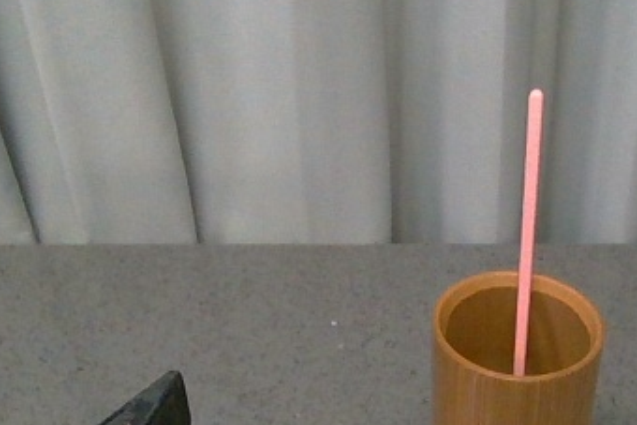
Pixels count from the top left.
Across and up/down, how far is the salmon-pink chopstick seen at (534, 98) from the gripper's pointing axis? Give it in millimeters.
right by 49 and down by 64
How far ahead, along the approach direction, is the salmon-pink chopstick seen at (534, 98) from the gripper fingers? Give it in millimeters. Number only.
283
